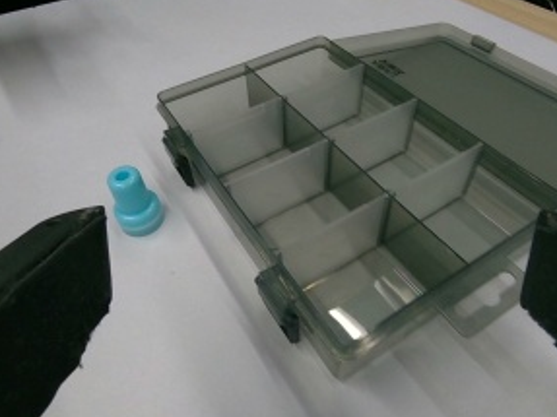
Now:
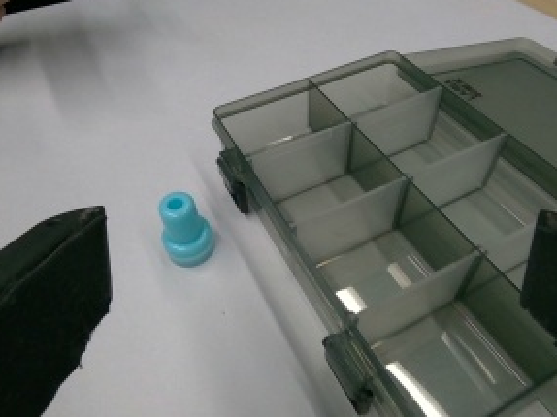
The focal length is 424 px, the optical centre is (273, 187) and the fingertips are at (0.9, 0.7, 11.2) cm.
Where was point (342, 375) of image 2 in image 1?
[272, 305]
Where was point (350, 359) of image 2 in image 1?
[276, 289]
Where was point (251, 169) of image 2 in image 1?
[192, 143]
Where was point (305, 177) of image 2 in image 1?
[246, 151]
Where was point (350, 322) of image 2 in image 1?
[276, 259]
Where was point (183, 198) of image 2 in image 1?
[129, 171]
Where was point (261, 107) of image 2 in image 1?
[202, 91]
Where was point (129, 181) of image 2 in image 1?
[84, 167]
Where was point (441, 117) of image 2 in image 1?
[366, 92]
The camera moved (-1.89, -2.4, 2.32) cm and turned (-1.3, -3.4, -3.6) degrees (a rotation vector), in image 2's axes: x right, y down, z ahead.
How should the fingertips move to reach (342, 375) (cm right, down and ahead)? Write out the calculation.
Same point in image 1: (272, 305)
Lens distortion: small
With the camera's turn undone = (272, 305) rotated by (1.3, 3.4, 3.6) degrees = (290, 295)
Shift in y = 295 - 375 = -80 px
Pixels from centre = 295 - 187 = 108 px
Depth = (focal length * move down - pixels from centre * move ahead) / shift = (424 * (-2.4) - 108 * 2.32) / (-80) = (-1017.6 - 250.56) / (-80) = -1268.16 / (-80) = 15.9 cm
Right of the camera = (x - centre x) * depth / focal length = (342 - 273) * 15.9 / 424 = 2.6 cm
Down from the camera = (y - centre y) * depth / focal length = (375 - 187) * 15.9 / 424 = 7.1 cm
Offset = (right, down, depth) - fingertips = (2.6, 7.1, 15.9) - (0.9, 0.7, 11.2) = (1.7, 6.4, 4.7) cm
Between the fingers? no
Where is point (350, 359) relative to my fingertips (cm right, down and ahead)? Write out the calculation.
Same point in image 1: (276, 289)
Lens distortion: small
With the camera's turn undone = (276, 289) rotated by (1.3, 3.4, 3.6) degrees = (295, 280)
Shift in y = 280 - 359 = -79 px
Pixels from centre = 280 - 187 = 93 px
Depth = (focal length * move down - pixels from centre * move ahead) / shift = (424 * (-2.4) - 93 * 2.32) / (-79) = (-1017.6 - 215.76) / (-79) = -1233.36 / (-79) = 15.6 cm
Right of the camera = (x - centre x) * depth / focal length = (350 - 273) * 15.6 / 424 = 2.8 cm
Down from the camera = (y - centre y) * depth / focal length = (359 - 187) * 15.6 / 424 = 6.3 cm
Offset = (right, down, depth) - fingertips = (2.8, 6.3, 15.6) - (0.9, 0.7, 11.2) = (1.9, 5.6, 4.4) cm
Between the fingers? no
